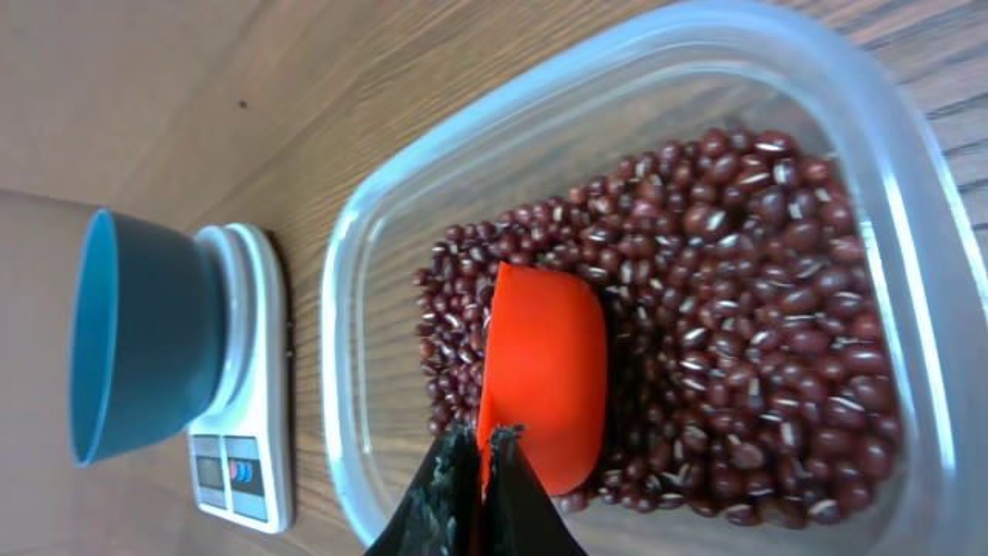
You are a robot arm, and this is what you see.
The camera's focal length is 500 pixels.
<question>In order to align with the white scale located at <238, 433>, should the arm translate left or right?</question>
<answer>left</answer>
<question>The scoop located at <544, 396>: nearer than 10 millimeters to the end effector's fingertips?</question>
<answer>no</answer>
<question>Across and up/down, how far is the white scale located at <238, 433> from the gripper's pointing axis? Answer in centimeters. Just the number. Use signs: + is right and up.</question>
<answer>-18, -17</answer>
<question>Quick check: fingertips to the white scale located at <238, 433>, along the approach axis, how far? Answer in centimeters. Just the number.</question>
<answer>20</answer>
